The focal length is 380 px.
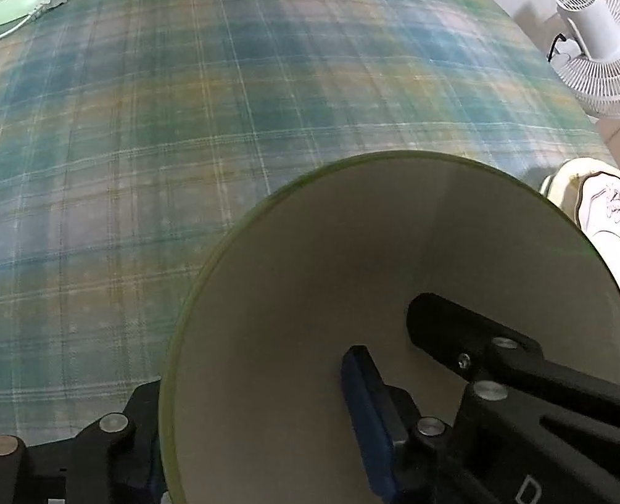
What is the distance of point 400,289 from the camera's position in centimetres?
12.1

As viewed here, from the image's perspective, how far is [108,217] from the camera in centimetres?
17.8

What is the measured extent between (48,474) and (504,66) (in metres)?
0.424

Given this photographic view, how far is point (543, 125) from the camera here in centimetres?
28.0

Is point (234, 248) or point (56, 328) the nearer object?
point (234, 248)

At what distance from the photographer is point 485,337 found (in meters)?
0.092

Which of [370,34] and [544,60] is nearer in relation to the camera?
[370,34]

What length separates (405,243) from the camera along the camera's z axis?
112mm

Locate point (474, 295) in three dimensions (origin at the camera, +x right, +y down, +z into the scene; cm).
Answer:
(5.5, 1.4, 11.7)

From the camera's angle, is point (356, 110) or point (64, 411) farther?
point (356, 110)

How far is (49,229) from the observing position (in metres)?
0.168

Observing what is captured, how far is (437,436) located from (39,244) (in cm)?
19.8

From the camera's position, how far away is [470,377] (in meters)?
0.089

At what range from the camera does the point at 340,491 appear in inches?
4.01

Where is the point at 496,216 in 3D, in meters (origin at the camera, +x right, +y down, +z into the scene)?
(0.055, -0.010, 0.101)

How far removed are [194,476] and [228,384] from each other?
0.090 ft

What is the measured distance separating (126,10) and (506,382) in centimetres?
36.2

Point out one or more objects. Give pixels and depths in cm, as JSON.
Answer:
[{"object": "green bowl", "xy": [395, 316], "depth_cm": 12.3}]
